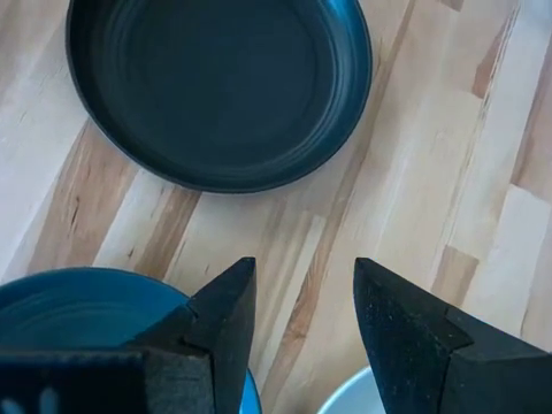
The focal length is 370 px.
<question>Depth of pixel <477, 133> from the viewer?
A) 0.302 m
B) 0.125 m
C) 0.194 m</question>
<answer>A) 0.302 m</answer>
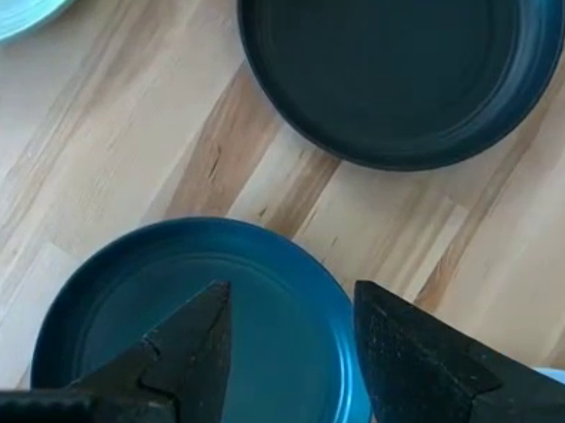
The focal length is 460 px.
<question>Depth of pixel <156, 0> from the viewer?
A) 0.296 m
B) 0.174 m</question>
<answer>A) 0.296 m</answer>
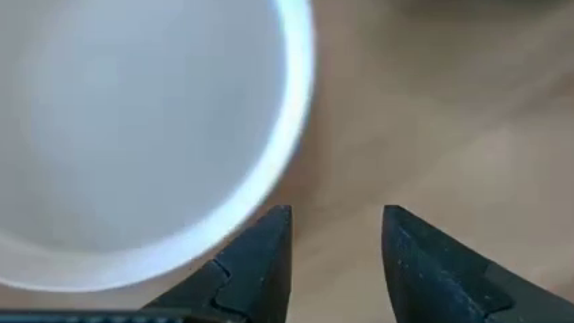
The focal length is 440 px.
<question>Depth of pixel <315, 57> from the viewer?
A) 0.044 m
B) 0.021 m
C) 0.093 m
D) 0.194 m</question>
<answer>D) 0.194 m</answer>
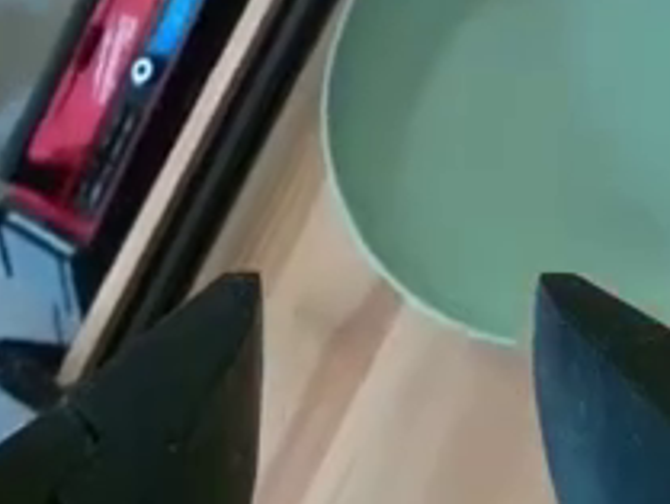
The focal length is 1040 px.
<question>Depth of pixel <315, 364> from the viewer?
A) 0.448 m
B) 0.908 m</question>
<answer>A) 0.448 m</answer>
